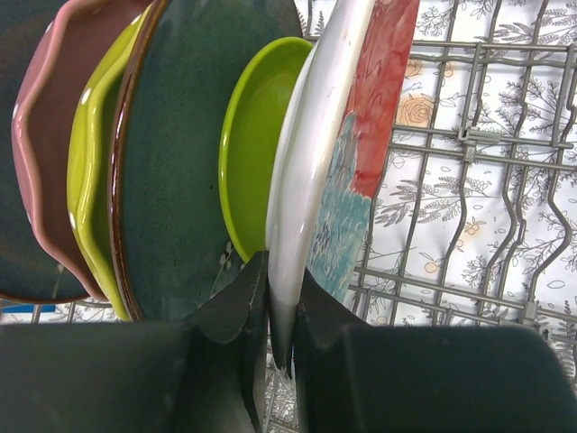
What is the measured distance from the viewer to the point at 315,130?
3.72 inches

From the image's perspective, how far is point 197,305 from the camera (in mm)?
175

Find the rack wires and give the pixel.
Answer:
(469, 153)

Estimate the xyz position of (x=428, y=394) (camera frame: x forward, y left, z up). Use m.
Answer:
(0.030, -0.012, -0.015)

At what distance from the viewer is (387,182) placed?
284 millimetres

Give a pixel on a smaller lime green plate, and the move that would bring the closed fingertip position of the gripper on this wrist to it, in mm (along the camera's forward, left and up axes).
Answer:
(257, 135), offset (46, 12, 64)

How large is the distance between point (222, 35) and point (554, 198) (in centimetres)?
25.1

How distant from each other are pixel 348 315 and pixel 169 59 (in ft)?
0.339

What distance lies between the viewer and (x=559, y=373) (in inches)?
1.21

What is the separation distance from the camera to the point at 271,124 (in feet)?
0.676

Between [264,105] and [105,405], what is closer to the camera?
[105,405]

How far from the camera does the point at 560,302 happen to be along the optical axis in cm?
24.5

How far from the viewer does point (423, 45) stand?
277 mm

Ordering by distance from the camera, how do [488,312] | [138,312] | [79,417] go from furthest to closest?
[488,312], [138,312], [79,417]

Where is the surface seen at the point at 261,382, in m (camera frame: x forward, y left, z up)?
(0.109, 0.006, -0.050)

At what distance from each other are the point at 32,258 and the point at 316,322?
211 millimetres

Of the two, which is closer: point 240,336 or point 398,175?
point 240,336

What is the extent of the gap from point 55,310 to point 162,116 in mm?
344

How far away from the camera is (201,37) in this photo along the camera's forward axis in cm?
13.7
